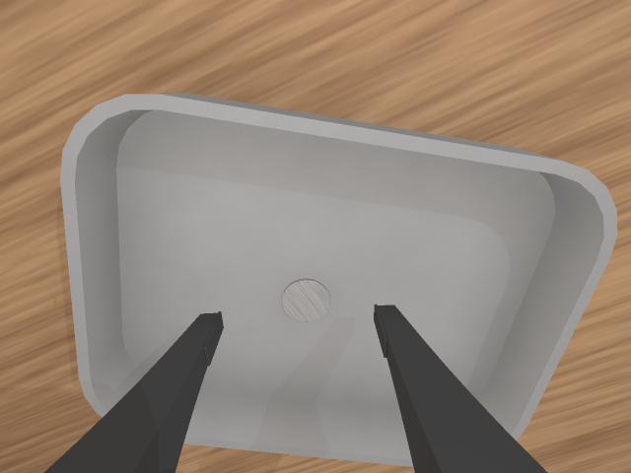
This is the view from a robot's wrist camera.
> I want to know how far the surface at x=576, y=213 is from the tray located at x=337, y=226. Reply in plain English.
roughly 100 mm
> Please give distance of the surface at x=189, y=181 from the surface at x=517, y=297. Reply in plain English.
The distance is about 167 mm.
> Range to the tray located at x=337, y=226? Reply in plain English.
Looks like 170 mm.
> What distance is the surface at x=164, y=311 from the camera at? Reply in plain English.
About 186 mm.
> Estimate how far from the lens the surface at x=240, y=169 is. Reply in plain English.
160 mm from the camera.
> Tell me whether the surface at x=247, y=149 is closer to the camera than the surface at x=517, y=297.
Yes
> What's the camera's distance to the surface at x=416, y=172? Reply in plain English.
I'd estimate 162 mm.
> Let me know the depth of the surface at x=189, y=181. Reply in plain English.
About 162 mm.
